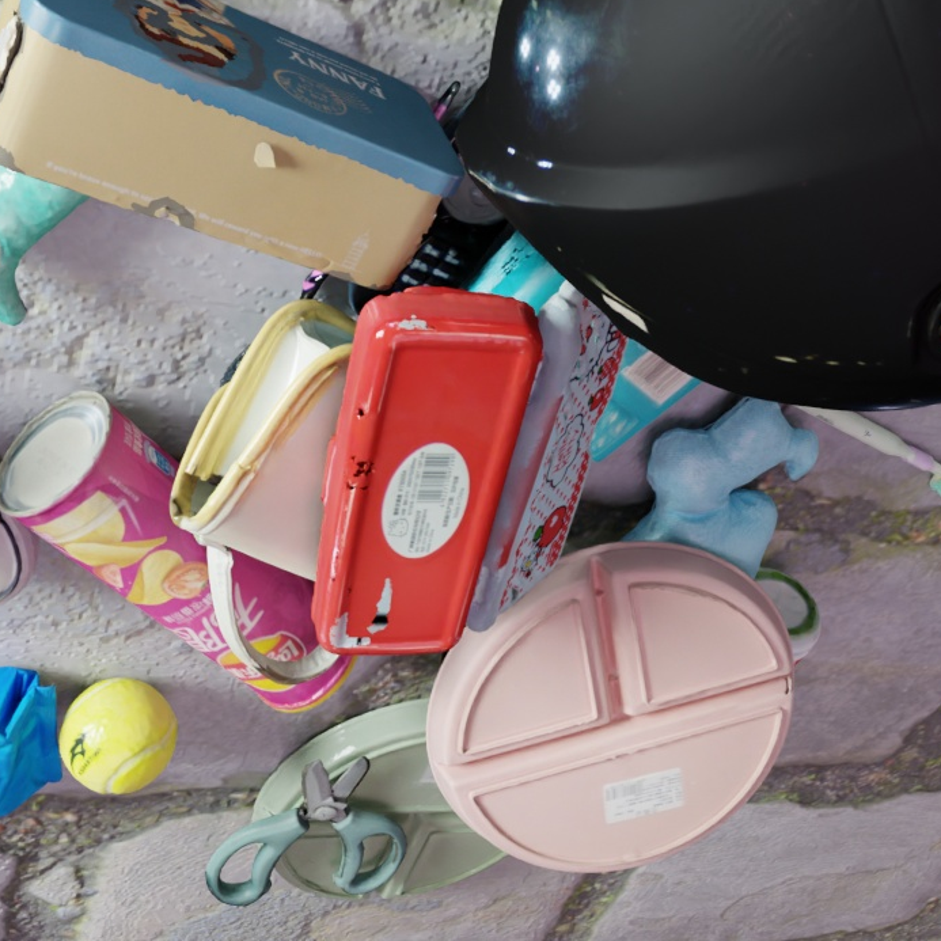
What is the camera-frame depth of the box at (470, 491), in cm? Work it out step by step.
Edge pixels: (499, 295), (416, 653)
True size parallel to the image plane ≈ 16.6 cm
Size in the image = √((499 − 416)² + (653 − 295)²) = 367 px
Focal length ≈ 1250 px
Depth = focal length × true size ÷ size in the image = 1250 × 16.6 ÷ 367 = 56.5 cm
